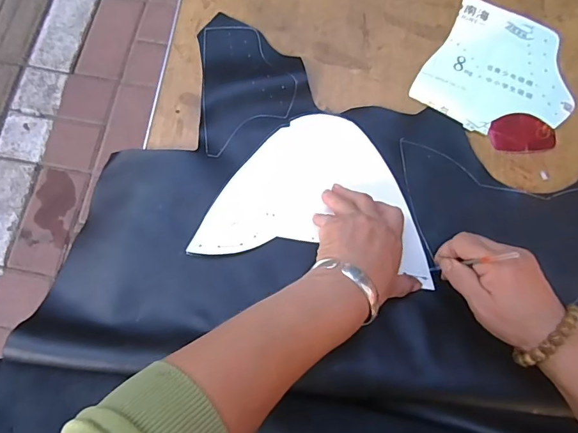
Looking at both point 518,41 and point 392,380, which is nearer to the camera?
point 392,380

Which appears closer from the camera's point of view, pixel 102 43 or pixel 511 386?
pixel 511 386

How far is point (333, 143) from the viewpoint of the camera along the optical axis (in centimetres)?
45.6

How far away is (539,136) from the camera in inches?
18.57

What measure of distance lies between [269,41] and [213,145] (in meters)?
0.146

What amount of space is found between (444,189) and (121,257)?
1.124 ft

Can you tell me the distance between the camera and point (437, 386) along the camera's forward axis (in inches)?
15.23

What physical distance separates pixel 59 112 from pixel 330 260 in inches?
39.61

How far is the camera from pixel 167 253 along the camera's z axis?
42.9 cm

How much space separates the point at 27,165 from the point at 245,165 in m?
0.844

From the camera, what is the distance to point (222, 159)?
45.6cm

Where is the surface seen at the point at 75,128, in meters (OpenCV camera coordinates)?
(-0.546, -0.227, 1.062)

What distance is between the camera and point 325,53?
49.3 centimetres

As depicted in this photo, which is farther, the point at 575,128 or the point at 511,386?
the point at 575,128

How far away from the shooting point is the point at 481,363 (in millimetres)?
398

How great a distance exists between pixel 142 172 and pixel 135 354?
187 millimetres

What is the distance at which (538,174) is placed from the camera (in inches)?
18.10

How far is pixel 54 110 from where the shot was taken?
107.5cm

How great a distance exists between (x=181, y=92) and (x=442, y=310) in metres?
0.357

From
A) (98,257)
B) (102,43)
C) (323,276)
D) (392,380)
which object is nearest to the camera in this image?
(323,276)

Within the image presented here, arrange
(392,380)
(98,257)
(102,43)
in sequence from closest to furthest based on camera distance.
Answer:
(392,380), (98,257), (102,43)

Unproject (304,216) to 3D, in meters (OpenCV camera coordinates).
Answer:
(0.015, 0.000, 0.437)

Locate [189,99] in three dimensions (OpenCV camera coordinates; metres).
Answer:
(-0.112, -0.131, 0.474)
